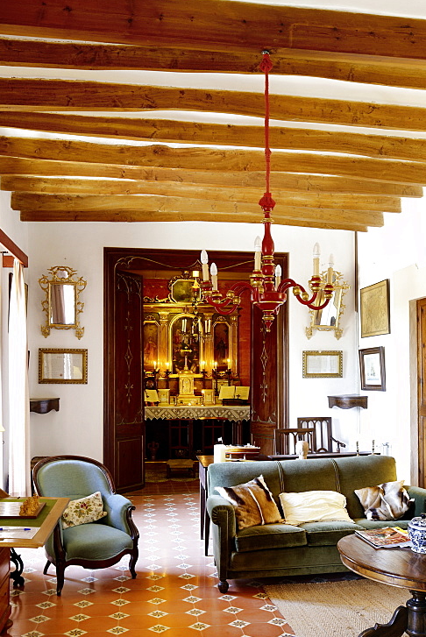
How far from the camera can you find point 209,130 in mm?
5477

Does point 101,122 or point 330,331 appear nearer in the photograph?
point 101,122

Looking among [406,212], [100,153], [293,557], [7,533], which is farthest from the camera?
[406,212]

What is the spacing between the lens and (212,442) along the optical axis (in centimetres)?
1135

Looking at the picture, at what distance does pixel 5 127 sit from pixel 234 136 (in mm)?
1924

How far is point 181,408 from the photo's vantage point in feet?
35.8

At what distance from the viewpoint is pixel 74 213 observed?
320 inches

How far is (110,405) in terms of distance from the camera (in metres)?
8.32

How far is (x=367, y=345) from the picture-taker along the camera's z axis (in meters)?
8.34

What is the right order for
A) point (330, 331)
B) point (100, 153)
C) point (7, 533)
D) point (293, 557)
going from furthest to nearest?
point (330, 331) → point (100, 153) → point (293, 557) → point (7, 533)

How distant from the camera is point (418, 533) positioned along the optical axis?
3389 mm

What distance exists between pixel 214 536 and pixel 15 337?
321cm

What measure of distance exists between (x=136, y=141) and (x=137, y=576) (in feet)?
13.0

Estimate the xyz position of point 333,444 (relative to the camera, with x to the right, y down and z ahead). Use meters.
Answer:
(1.80, 1.89, 8.85)

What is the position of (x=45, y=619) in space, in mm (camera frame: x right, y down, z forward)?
(-1165, 2084, 4066)

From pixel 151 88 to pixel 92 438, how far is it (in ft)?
16.4

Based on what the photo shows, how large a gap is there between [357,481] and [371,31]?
141 inches

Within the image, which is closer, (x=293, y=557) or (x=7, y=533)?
(x=7, y=533)

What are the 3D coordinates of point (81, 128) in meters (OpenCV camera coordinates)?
(-1.10, -1.59, 5.22)

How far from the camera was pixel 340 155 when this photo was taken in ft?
20.5

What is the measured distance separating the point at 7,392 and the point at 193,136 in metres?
3.32

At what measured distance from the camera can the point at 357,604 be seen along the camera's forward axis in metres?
4.21

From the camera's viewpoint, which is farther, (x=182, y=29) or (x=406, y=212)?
(x=406, y=212)
